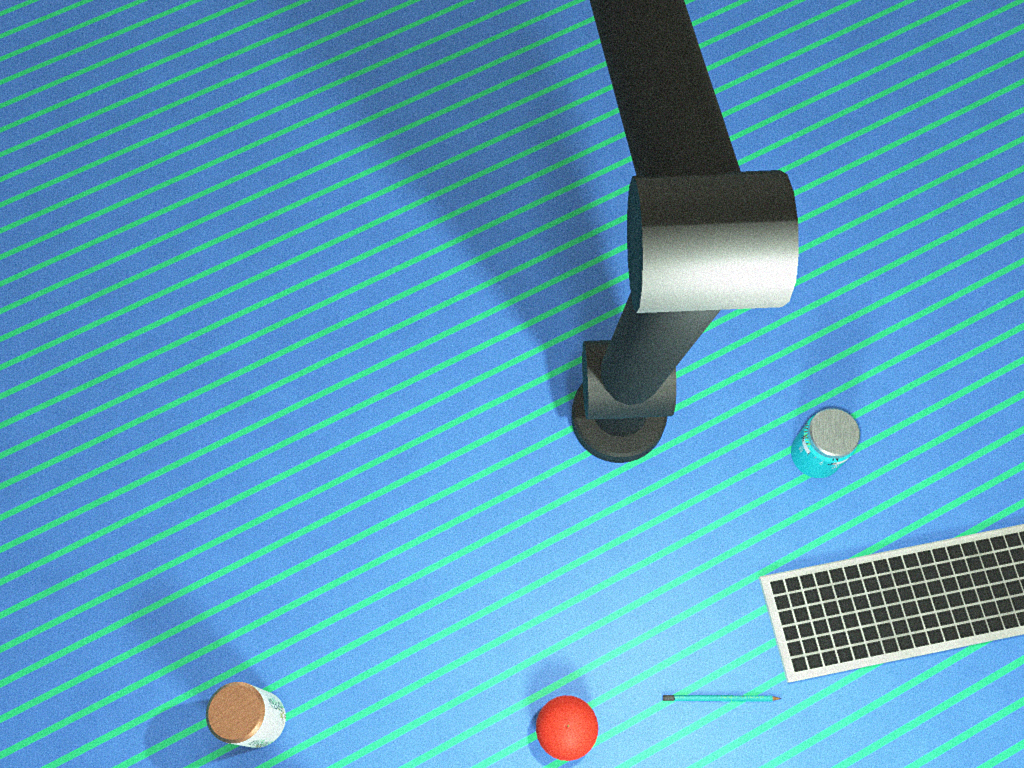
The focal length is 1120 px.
[request] i wonder if the jar at pixel <825, 443> is wider than 0.16 m
[reply] No.
[request] Say the depth of the pencil at pixel <719, 698>. A rough figure will do. Reply in plain English.
[reply] I'd estimate 1.3 m.
[request] how far is the keyboard at pixel <897, 603> from the can at pixel <245, 715> in real life
A rough figure will do. Reply in plain English.
[reply] Around 0.8 m, point to point.
[request] how far away is the pencil at pixel <719, 698> from the jar at pixel <825, 443>
A rough figure will do. Reply in plain English.
[reply] Best guess: 0.3 m.
[request] Check whether the width of the can at pixel <245, 715> is under 0.1 m.
[reply] Yes.
